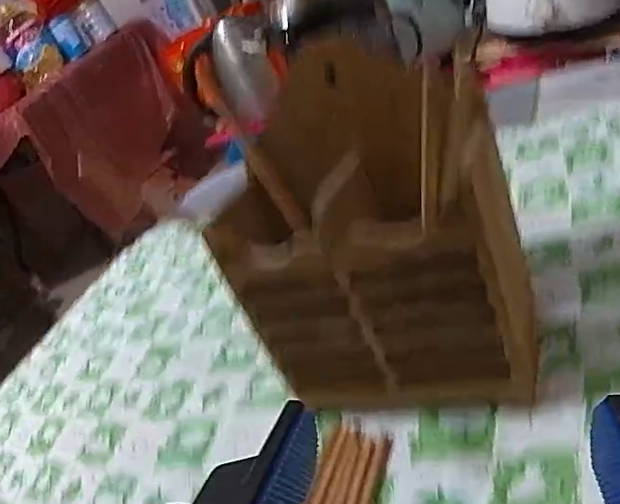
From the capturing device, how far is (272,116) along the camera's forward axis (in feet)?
0.995

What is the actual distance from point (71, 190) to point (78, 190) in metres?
0.031

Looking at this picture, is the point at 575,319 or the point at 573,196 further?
the point at 573,196

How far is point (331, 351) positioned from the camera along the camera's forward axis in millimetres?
301

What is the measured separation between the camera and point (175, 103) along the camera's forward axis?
2224 millimetres

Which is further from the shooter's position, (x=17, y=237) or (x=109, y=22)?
(x=17, y=237)

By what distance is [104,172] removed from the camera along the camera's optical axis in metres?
1.903

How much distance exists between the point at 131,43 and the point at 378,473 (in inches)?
85.07

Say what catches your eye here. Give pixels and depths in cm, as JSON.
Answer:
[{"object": "wooden utensil holder", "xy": [390, 248], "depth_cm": 24.7}]

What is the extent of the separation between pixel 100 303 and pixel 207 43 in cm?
64.6

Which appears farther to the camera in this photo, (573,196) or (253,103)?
(253,103)

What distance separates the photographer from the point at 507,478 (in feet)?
0.784

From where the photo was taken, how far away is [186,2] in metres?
2.339

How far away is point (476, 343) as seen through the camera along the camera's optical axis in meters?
0.260

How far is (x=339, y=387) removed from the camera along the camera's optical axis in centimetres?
31.5

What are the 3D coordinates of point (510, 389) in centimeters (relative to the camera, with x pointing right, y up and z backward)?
(9.8, -6.9, -26.6)

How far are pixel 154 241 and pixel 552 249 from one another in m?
0.570

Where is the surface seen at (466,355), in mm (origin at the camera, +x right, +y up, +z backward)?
(75, -51, -266)
